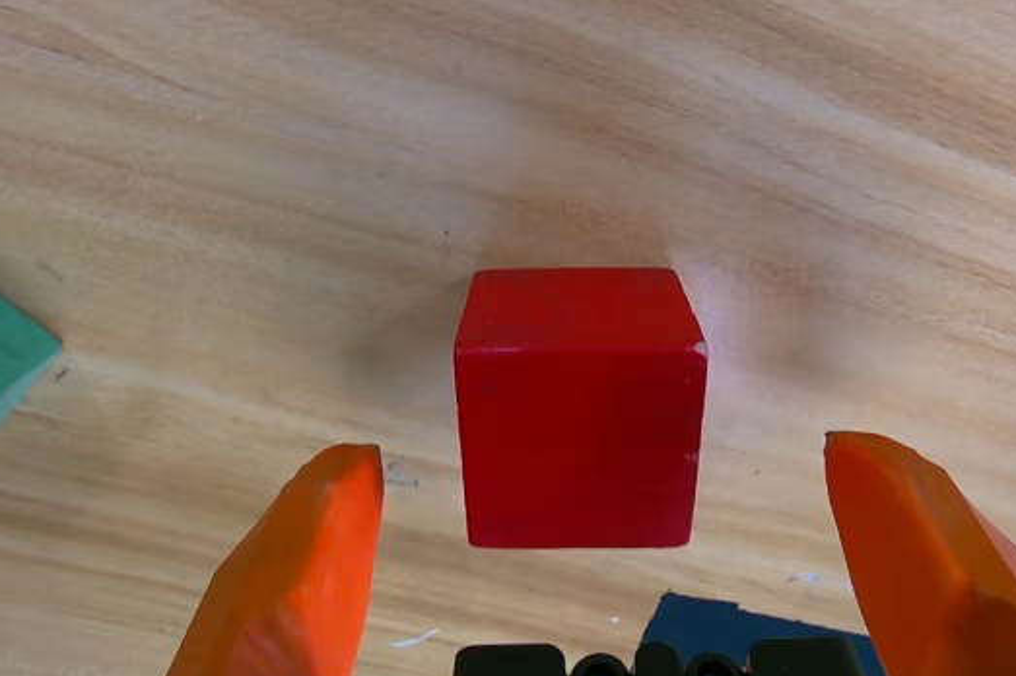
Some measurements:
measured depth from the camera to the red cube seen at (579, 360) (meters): 0.12
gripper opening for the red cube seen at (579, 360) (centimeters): 4
